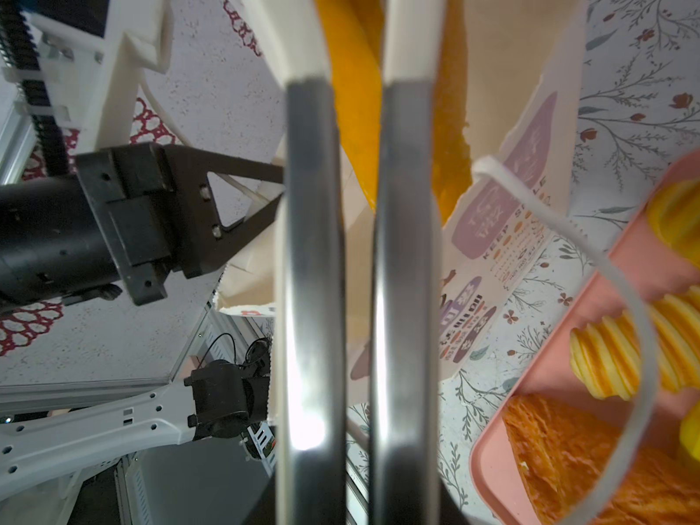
Pixel (98, 316) sits 57.7 cm from the camera.
Behind pixel (684, 328), at a greater camera distance, sits pixel (227, 20), by 26.5 cm.
For pixel (656, 302) versus pixel (56, 449), closer to the camera is pixel (656, 302).
